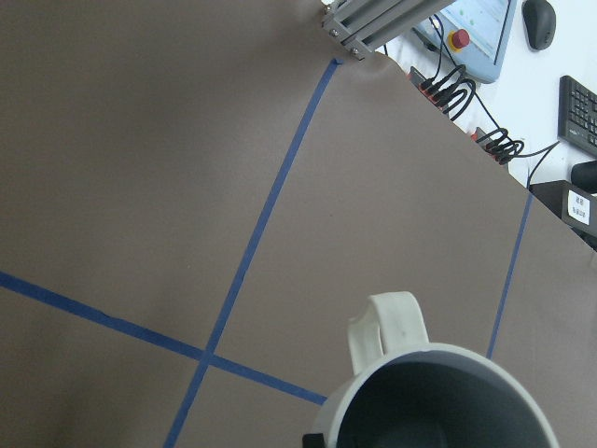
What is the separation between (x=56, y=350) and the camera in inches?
13.41

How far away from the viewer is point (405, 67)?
0.705m

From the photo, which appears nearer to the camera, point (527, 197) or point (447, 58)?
point (527, 197)

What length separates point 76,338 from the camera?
0.349 metres

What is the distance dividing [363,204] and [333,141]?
0.082m

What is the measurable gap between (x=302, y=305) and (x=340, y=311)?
51 mm

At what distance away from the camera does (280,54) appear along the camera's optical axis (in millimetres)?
463

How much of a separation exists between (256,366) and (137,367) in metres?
0.114

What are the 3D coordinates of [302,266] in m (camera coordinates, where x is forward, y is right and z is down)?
(0.463, 0.004, 0.043)

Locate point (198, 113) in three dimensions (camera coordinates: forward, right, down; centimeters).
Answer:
(41.3, -9.6, -10.8)

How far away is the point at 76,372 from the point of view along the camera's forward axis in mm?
347

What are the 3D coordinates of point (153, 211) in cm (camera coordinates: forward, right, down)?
(38.6, -12.9, -1.4)

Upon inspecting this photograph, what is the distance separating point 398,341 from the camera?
173 millimetres

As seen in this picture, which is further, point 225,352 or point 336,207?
point 336,207

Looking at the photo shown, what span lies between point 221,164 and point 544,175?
75.1cm

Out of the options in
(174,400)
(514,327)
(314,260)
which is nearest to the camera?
(174,400)

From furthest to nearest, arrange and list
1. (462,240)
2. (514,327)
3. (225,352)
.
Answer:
(514,327) → (462,240) → (225,352)

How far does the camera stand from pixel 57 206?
0.347m

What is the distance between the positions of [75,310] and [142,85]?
202 mm

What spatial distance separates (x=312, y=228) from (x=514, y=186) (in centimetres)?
37.8

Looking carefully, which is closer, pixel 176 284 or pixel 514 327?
pixel 176 284

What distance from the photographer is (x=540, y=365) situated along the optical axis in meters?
0.676

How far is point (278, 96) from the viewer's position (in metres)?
0.459
